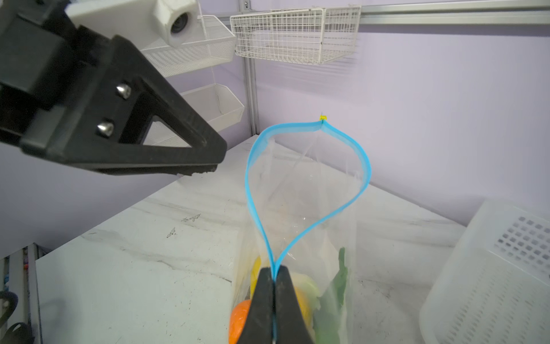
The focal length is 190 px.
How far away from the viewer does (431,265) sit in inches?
15.25

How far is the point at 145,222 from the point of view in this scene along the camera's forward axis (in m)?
0.51

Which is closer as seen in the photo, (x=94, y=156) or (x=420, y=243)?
(x=94, y=156)

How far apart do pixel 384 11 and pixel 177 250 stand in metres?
0.65

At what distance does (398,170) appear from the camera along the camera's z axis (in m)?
0.53

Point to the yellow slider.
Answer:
[323,117]

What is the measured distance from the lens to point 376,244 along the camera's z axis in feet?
1.40

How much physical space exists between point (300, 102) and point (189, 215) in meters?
0.48

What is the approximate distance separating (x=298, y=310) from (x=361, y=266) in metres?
0.40

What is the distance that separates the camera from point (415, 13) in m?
0.36

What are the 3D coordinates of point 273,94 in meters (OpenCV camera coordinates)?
(0.007, -0.252, 0.725)

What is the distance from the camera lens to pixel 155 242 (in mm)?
456

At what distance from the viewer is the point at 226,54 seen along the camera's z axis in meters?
0.50

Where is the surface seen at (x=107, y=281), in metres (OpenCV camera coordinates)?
(-0.335, 0.220, 0.393)

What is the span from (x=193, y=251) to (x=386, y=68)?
1.935ft

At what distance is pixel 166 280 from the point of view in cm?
38.9

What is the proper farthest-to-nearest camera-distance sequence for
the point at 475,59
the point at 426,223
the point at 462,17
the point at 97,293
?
the point at 426,223
the point at 97,293
the point at 475,59
the point at 462,17

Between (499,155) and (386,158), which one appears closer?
(499,155)
